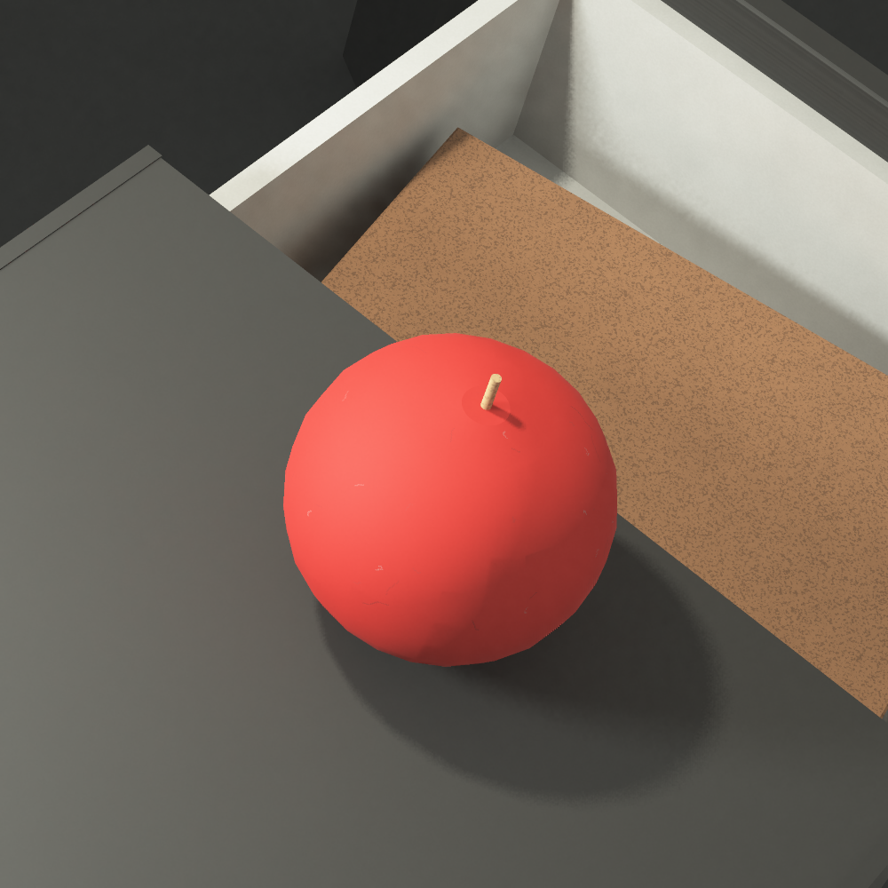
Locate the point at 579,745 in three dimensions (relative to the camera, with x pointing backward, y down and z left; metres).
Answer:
(-0.665, 0.073, -0.033)

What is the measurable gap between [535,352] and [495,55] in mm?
112

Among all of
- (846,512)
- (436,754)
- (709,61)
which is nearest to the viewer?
(436,754)

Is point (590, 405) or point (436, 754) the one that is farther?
point (590, 405)

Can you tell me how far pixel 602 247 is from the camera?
2.806ft

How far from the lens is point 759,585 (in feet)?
2.584

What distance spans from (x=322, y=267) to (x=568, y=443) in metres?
0.257

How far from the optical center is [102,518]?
2.214 ft

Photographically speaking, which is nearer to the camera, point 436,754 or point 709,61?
point 436,754

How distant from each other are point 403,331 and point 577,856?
219 millimetres

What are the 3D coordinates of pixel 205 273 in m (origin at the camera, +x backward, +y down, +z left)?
(-0.730, -0.045, 0.063)

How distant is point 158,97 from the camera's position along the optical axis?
2362 millimetres

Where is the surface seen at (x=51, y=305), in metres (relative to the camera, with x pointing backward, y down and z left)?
(-0.712, -0.036, 0.102)

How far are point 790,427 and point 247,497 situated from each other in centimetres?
20.8

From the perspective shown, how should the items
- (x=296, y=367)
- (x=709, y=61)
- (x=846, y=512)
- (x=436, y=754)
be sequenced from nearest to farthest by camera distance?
(x=436, y=754)
(x=296, y=367)
(x=846, y=512)
(x=709, y=61)

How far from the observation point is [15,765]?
62.8cm

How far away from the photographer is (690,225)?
0.912m

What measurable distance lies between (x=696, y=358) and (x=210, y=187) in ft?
4.964

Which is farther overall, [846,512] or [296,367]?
[846,512]

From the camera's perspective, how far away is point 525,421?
628 mm

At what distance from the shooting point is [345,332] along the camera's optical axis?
28.67 inches

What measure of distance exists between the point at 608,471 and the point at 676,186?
28.1 centimetres

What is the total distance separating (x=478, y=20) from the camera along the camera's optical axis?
33.53 inches
